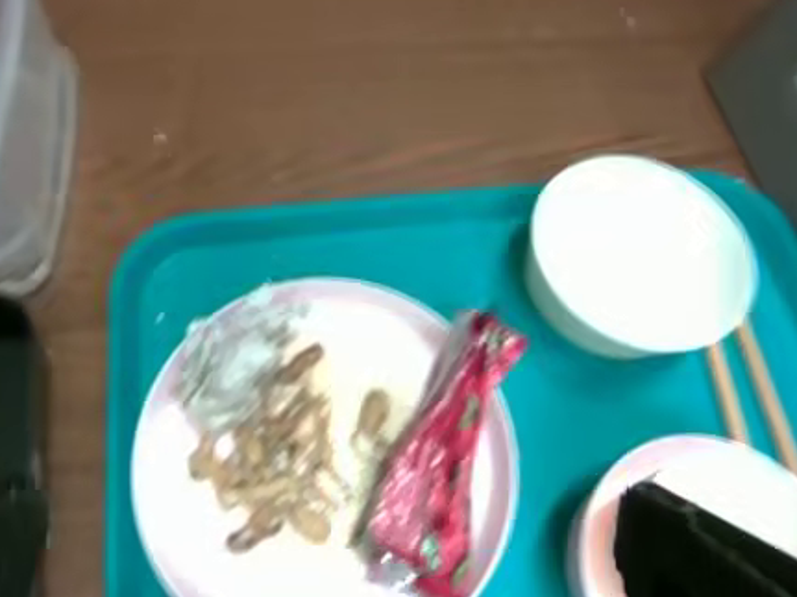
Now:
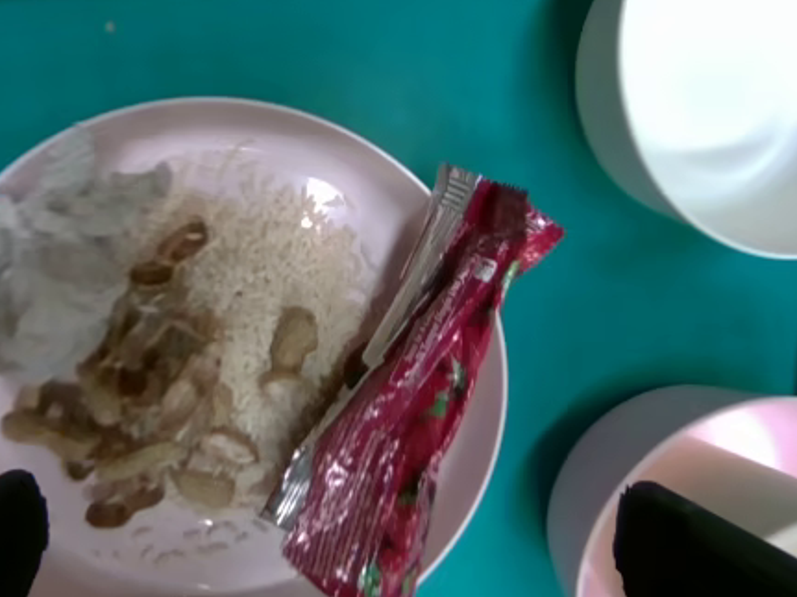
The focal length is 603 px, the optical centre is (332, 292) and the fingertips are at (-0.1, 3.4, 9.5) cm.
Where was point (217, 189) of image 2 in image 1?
[329, 330]
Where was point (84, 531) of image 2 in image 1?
[223, 555]
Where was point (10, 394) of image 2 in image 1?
[195, 441]
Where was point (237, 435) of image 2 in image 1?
[336, 476]
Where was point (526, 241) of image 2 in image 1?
[505, 342]
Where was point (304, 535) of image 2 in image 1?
[384, 518]
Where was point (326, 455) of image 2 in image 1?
[395, 463]
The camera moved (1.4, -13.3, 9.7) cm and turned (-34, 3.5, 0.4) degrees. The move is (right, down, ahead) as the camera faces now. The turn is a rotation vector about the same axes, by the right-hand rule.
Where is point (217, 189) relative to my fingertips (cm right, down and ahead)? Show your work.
Match in image 1: (329, 330)
Lens distortion: small
With the camera's turn undone = (329, 330) rotated by (34, -3.5, -0.4) degrees = (286, -62)
Shift in y = -62 - 189 = -251 px
Pixels from centre = -62 - 292 = -354 px
Depth = (focal length · move down - pixels from centre · move ahead) / shift = (603 · (-13.3) - (-354) · 9.7) / (-251) = (-8019.9 - (-3433.8)) / (-251) = -4586.1 / (-251) = 18.3 cm
Right of the camera = (x - centre x) · depth / focal length = (217 - 332) · 18.3 / 603 = -3.5 cm
Down from the camera = (y - centre y) · depth / focal length = (189 - 292) · 18.3 / 603 = -3.1 cm
Offset = (right, down, depth) - fingertips = (-3.5, -3.1, 18.3) - (-0.1, 3.4, 9.5) = (-3.4, -6.5, 8.8) cm
Between the fingers? no
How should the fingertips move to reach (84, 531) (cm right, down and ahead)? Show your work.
Match in image 1: (223, 555)
Lens distortion: small
With the camera's turn undone = (223, 555) rotated by (34, -3.5, -0.4) degrees = (193, 183)
Shift in y = 183 - 531 = -348 px
Pixels from centre = 183 - 292 = -109 px
Depth = (focal length · move down - pixels from centre · move ahead) / shift = (603 · (-13.3) - (-109) · 9.7) / (-348) = (-8019.9 - (-1057.3)) / (-348) = -6962.6 / (-348) = 20.0 cm
Right of the camera = (x - centre x) · depth / focal length = (84 - 332) · 20.0 / 603 = -8.2 cm
Down from the camera = (y - centre y) · depth / focal length = (531 - 292) · 20.0 / 603 = 7.9 cm
Offset = (right, down, depth) - fingertips = (-8.2, 7.9, 20.0) - (-0.1, 3.4, 9.5) = (-8.1, 4.5, 10.5) cm
Between the fingers? no
